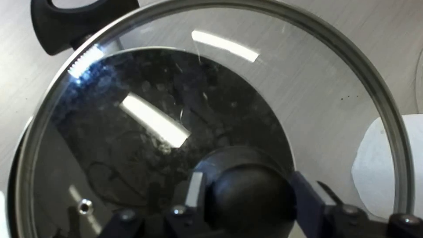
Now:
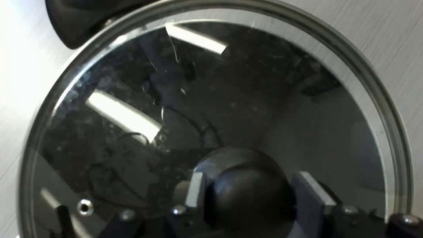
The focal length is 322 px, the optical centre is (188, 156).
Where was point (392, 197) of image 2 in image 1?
hidden
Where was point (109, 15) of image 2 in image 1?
[92, 31]
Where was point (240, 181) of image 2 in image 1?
moved
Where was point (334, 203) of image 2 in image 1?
on the gripper
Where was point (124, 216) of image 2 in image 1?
on the gripper
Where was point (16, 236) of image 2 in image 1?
out of view
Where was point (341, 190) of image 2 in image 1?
hidden
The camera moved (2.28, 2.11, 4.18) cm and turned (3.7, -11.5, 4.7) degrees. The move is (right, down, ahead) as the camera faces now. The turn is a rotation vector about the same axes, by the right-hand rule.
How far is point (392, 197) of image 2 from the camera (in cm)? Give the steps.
Same point in image 1: hidden, so can't triangulate
Estimated depth ≈ 21.3 cm
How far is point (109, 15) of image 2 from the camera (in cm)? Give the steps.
Same point in image 1: (92, 31)
Lens distortion: small
Corrected for the turn = (92, 31) rotated by (-3.7, 11.5, -4.7) degrees = (152, 64)
Parallax in y = 64 - 15 = 49 px
Pixels from centre = 64 - 156 = -92 px
Depth = (focal length * move down - pixels from centre * move ahead) / parallax = (322 * 2.11 - (-92) * 4.18) / 49 = (679.42 - (-384.56)) / 49 = 1063.98 / 49 = 21.7 cm
